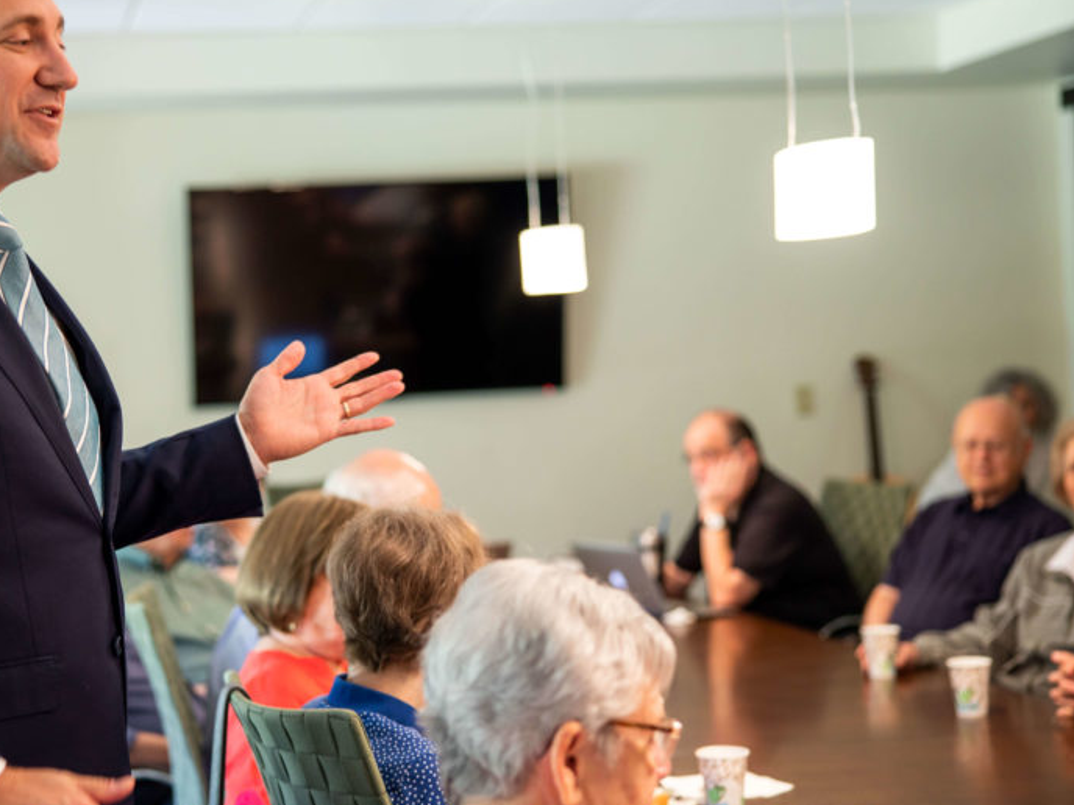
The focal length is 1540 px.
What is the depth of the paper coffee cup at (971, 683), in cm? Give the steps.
Edge pixels: (968, 655), (968, 719)
Real size ≈ 11.6 cm
Size in the image = 719 − 655 = 64 px
Depth = focal length × real size / size in the image = 1540 × 11.6 / 64 = 279.1 cm
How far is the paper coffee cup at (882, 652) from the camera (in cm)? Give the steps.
Edge pixels: (879, 624), (879, 681)
Real size ≈ 11.8 cm
Size in the image = 681 − 624 = 57 px
Depth = focal length × real size / size in the image = 1540 × 11.8 / 57 = 318.8 cm
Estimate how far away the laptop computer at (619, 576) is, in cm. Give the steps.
Edge pixels: (574, 544), (669, 606)
Real size ≈ 30.2 cm
Size in the image = √((669 − 574)² + (606 − 544)²) = 113 px
Depth = focal length × real size / size in the image = 1540 × 30.2 / 113 = 411.6 cm
